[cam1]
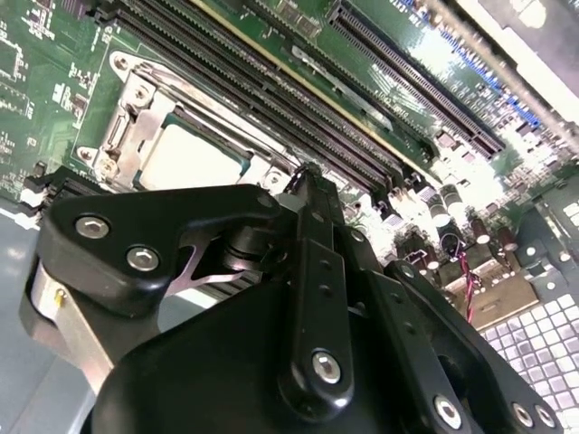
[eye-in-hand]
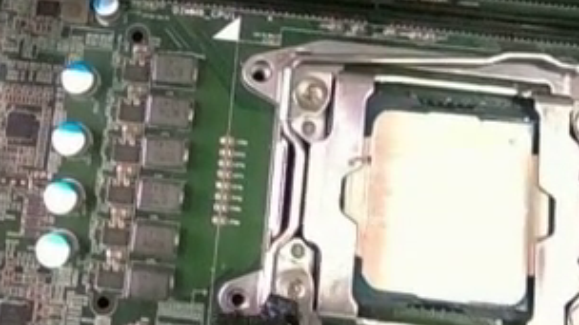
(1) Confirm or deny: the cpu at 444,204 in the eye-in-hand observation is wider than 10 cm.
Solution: No.
